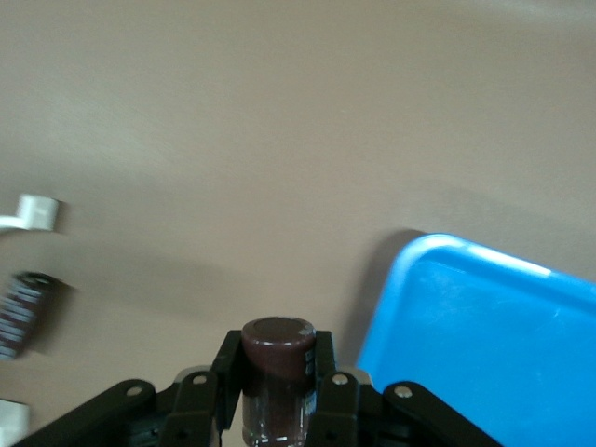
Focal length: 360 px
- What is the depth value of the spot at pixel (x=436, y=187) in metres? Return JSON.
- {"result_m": 0.302}
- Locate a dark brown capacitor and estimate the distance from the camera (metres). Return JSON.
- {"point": [277, 377], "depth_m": 0.133}
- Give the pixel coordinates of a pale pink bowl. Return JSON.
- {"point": null}
